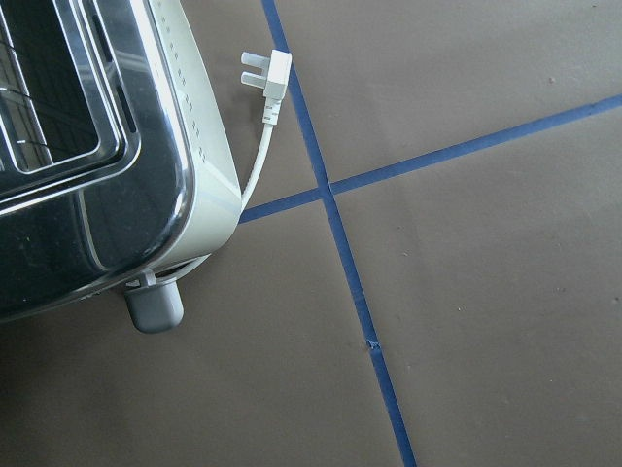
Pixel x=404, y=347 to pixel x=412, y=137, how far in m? 0.172 meters
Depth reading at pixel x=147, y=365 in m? 0.369 meters
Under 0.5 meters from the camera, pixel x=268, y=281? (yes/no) Yes
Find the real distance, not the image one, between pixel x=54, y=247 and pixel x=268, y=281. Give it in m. 0.200 meters
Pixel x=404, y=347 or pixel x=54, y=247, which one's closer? Pixel x=54, y=247
